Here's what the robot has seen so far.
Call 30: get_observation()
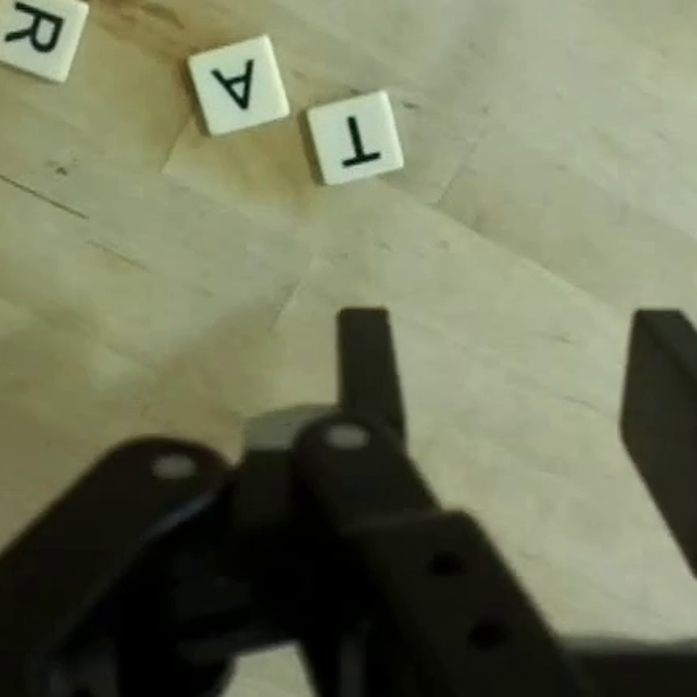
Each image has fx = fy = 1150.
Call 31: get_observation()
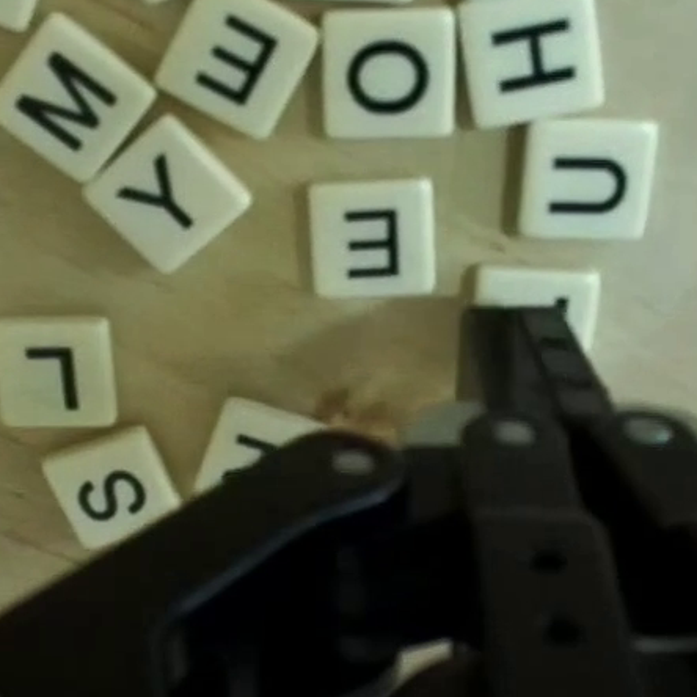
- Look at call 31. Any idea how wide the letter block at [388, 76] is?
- 1.9 centimetres
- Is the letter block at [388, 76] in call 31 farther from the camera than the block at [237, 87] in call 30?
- Nope
